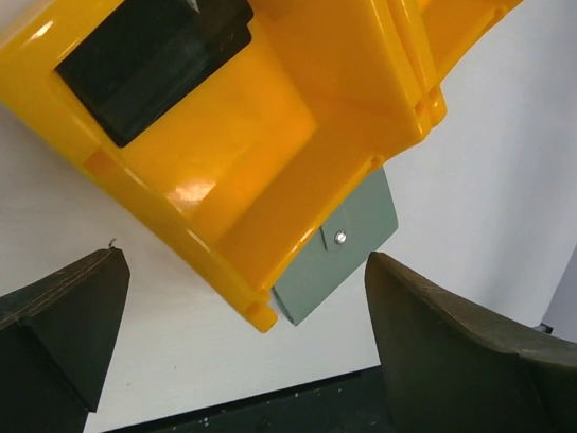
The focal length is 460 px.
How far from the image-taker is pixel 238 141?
244mm

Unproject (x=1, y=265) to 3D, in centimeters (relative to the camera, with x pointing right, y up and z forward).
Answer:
(-12.2, -2.1, 18.7)

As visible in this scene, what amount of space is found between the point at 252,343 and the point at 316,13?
8.37 inches

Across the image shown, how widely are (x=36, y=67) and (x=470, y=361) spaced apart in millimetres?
121

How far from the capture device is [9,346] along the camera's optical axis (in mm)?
78

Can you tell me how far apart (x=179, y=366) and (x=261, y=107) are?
0.528 feet

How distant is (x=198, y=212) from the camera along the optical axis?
0.798 feet

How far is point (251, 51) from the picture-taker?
230 millimetres

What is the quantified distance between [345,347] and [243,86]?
0.246 meters

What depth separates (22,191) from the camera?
182 millimetres

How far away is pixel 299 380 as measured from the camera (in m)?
0.365

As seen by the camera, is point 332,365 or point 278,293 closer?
point 278,293

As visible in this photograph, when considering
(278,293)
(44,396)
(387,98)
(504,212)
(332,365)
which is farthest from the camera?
(504,212)

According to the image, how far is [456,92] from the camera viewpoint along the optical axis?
0.360m

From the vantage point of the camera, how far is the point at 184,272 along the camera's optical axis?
252 millimetres

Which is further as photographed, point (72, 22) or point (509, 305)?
point (509, 305)

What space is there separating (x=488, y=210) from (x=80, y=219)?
1.312 feet

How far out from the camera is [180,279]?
253mm

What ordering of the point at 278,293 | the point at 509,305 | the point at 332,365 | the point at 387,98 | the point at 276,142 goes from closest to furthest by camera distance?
the point at 387,98, the point at 276,142, the point at 278,293, the point at 332,365, the point at 509,305

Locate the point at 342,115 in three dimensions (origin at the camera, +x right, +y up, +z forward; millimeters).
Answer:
(28, 54, 247)

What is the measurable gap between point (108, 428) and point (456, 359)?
24.0 cm

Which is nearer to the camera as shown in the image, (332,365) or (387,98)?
(387,98)

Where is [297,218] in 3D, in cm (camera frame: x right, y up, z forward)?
(0.4, -0.1, 24.7)
